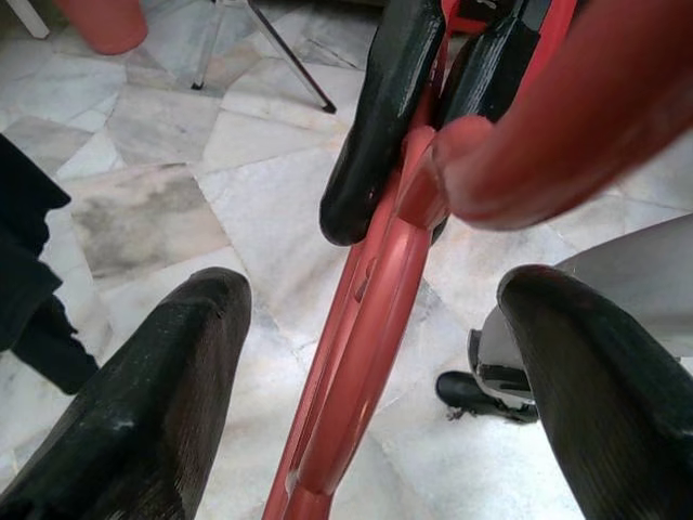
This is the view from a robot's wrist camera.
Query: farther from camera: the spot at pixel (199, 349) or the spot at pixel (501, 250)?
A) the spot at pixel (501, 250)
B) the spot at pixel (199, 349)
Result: A) the spot at pixel (501, 250)
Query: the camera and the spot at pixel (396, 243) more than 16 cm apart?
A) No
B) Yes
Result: A) No
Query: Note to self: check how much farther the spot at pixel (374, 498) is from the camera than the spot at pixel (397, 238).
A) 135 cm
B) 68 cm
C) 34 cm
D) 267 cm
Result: B) 68 cm
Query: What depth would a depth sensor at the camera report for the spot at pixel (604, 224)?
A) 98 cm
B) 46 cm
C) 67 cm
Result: A) 98 cm
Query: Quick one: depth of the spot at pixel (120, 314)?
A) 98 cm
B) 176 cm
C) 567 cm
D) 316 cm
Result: A) 98 cm
